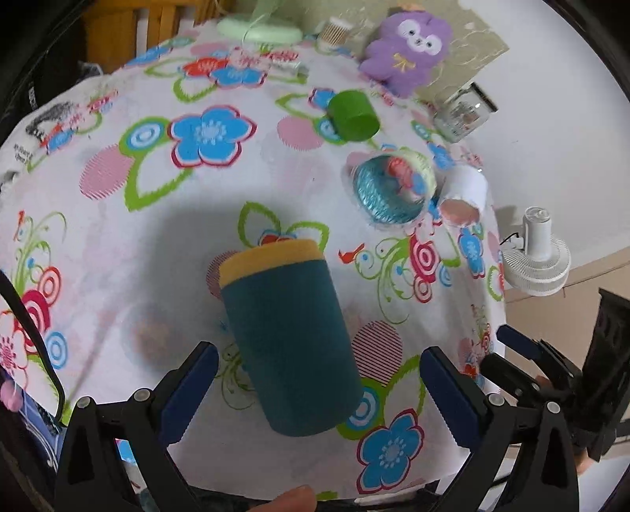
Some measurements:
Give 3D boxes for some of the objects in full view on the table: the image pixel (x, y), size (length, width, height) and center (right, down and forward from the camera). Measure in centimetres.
teal cylinder: [287, 323], [10.1, 5.7, 5.6], [-1.8, 5.0, 13.6] cm

